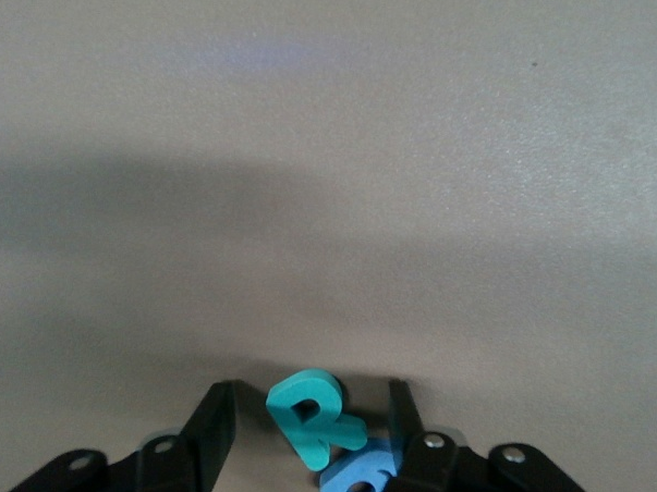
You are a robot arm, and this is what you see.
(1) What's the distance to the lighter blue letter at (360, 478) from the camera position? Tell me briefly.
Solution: The lighter blue letter at (360, 478) is at a depth of 15.2 cm.
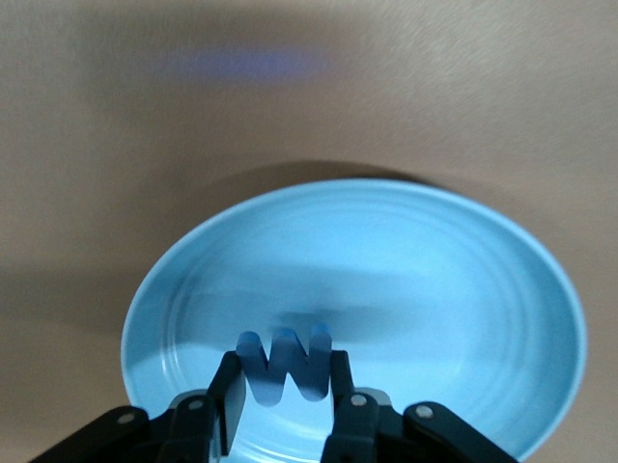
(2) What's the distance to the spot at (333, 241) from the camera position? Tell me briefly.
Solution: The spot at (333, 241) is at a depth of 15.5 cm.
